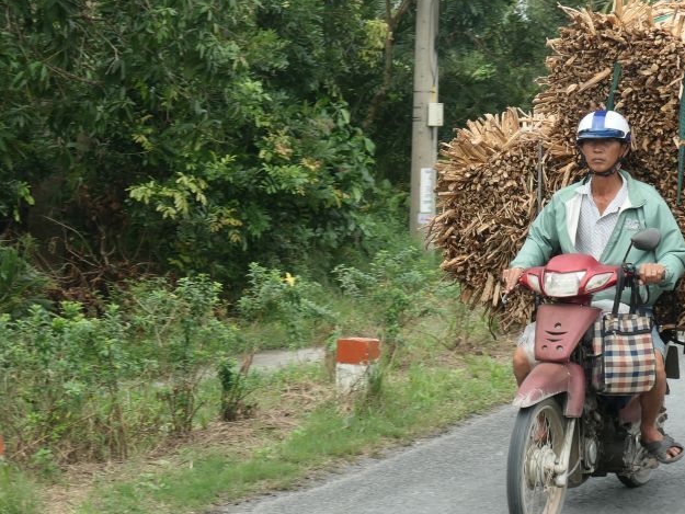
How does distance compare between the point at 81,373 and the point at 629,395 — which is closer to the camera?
the point at 629,395

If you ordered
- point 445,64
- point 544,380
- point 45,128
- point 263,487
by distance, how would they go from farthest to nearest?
1. point 445,64
2. point 45,128
3. point 263,487
4. point 544,380

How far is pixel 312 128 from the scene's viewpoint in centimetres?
1715

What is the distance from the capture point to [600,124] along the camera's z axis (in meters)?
6.59

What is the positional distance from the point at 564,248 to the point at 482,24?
52.0ft

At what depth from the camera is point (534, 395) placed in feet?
19.8

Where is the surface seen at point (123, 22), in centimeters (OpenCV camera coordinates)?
(-150, -161, 1016)

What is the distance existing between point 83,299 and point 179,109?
147 inches

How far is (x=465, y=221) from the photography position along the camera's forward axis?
788cm

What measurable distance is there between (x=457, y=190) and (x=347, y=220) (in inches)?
383

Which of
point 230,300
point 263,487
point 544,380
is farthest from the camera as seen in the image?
point 230,300

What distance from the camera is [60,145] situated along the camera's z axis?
13.0 metres

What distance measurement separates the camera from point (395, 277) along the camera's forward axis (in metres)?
12.0

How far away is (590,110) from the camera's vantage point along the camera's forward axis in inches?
286

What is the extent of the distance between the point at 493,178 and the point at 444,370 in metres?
3.15

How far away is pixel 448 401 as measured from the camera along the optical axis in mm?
9419

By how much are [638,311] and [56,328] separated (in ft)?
15.0

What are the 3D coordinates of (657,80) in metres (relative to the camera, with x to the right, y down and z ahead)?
(1.54, -0.86, 7.06)

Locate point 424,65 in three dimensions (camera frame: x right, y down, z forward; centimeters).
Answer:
(115, -268, 2038)

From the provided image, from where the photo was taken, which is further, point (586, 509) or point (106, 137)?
point (106, 137)

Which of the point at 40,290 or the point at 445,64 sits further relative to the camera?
the point at 445,64

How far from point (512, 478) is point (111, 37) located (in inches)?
217

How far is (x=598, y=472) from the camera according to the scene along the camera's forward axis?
6851 mm
